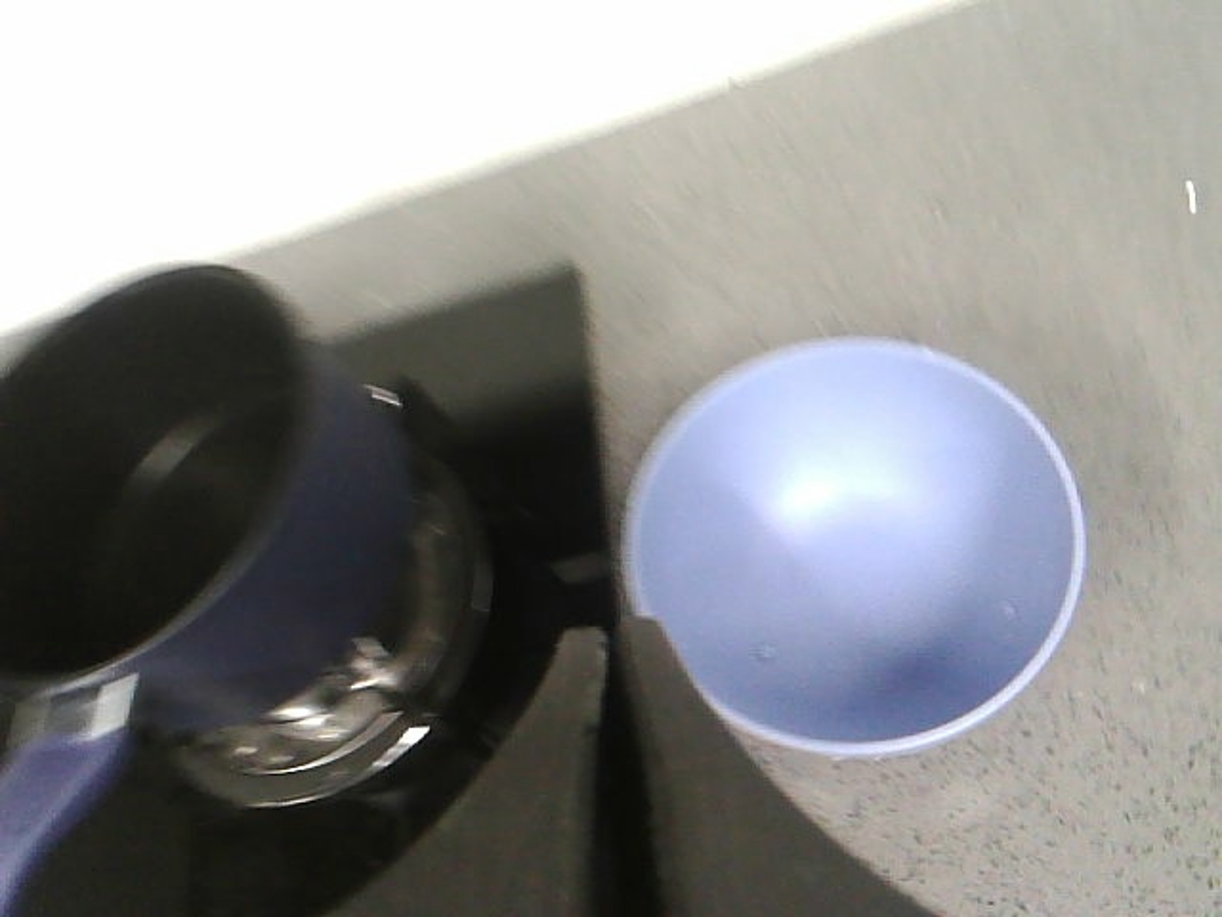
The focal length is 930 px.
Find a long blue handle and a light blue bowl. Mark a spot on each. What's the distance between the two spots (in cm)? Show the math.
Long blue handle: at (58, 774), depth ≈ 28.5 cm
Light blue bowl: at (854, 535), depth ≈ 38.1 cm
Difference across the image ≈ 27.2 cm
Depth difference = 38.1 − 28.5 = 9.6 cm
Distance = √(difference across the image² + depth difference²) = √(27.2² + 9.6²) = 28.8 cm
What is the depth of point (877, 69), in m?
0.519
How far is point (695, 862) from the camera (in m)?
0.066
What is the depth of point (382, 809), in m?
0.389
